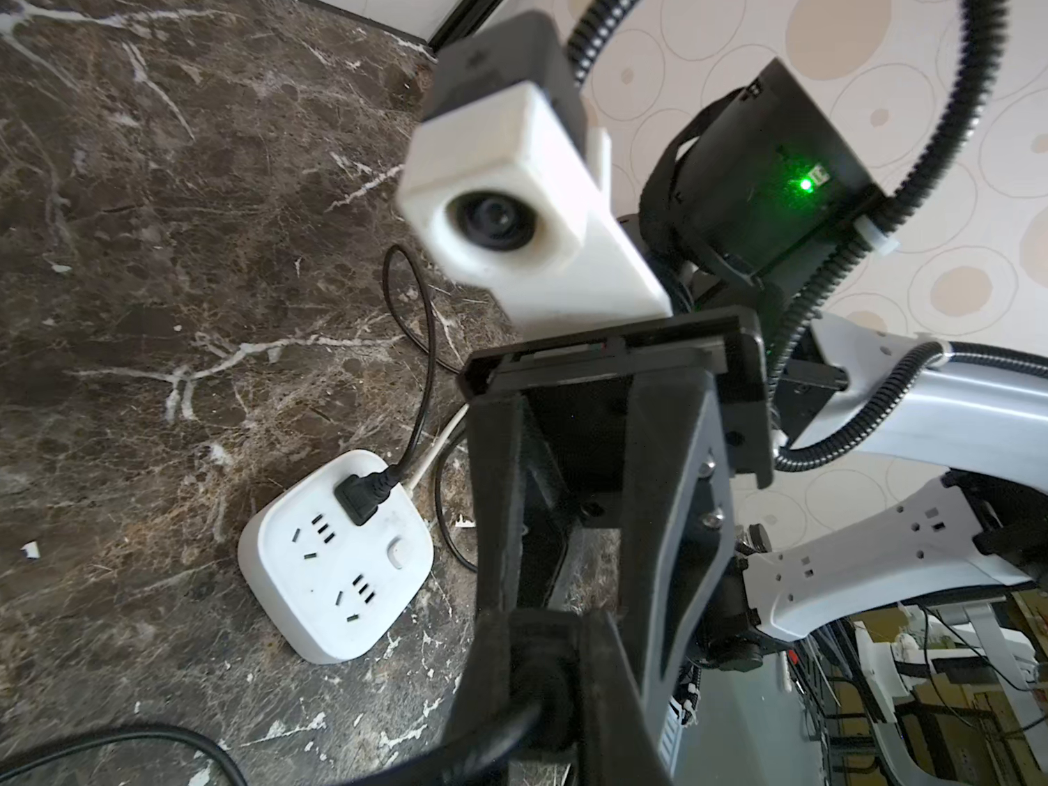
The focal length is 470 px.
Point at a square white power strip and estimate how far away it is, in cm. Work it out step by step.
Position in the image: (333, 575)
Opposite edges: (291, 488), (389, 628)
Apparent size = sqrt((389 - 291)^2 + (628 - 488)^2) = 171 px
Real size ≈ 9.8 cm
Distance from the camera = focal length * real size / apparent size = 470 * 9.8 / 171 = 26.9 cm
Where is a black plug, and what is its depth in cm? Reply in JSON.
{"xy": [361, 491], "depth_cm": 29.0}
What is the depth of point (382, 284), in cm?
42.7
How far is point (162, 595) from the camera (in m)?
0.23
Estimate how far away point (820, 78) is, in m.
0.57
